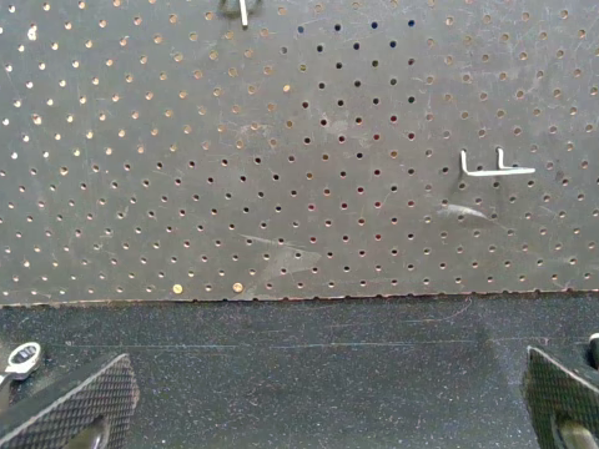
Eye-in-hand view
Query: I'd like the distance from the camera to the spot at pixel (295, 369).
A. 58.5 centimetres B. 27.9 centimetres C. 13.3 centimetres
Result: B
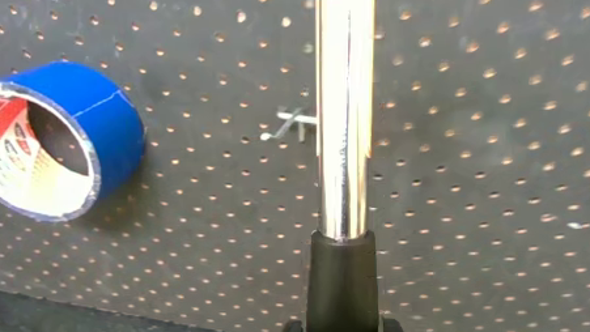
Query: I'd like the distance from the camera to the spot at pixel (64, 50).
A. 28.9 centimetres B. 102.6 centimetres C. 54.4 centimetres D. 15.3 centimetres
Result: A
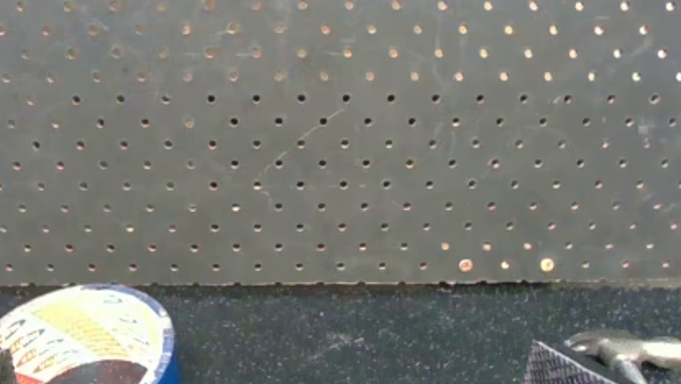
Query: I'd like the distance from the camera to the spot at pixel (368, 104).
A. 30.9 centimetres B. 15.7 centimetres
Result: A
